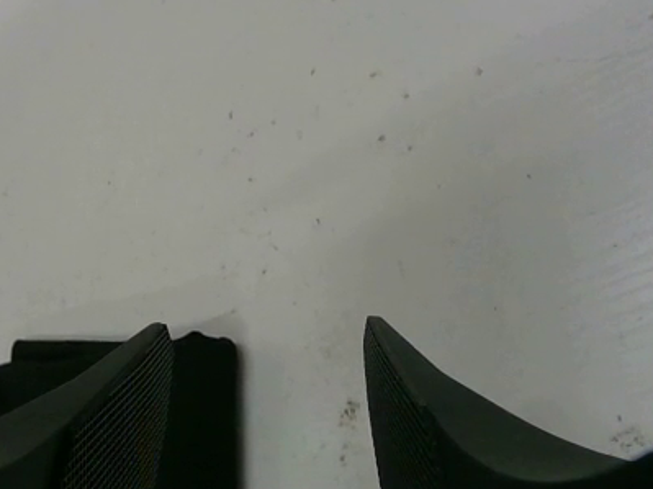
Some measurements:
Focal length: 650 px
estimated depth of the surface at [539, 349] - 209 millimeters
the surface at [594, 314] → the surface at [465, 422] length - 130 millimeters
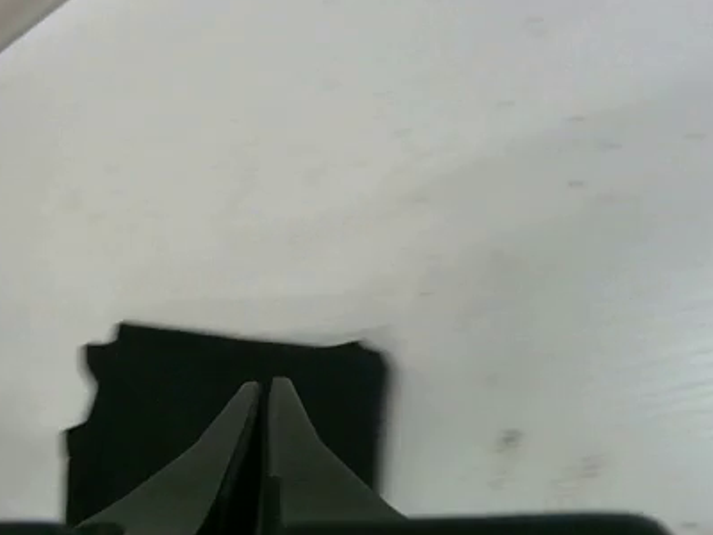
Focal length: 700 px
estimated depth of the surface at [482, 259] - 312 millimeters
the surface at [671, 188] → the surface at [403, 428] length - 143 millimeters
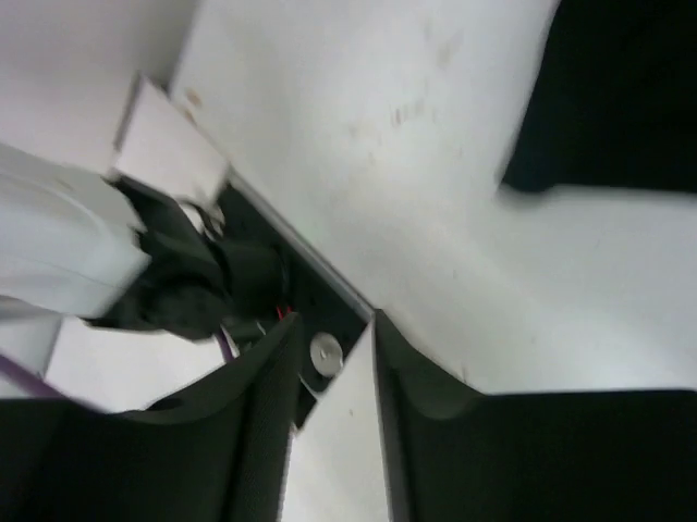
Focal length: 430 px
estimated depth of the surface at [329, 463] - 324 millimeters
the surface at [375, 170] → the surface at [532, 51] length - 119 millimeters
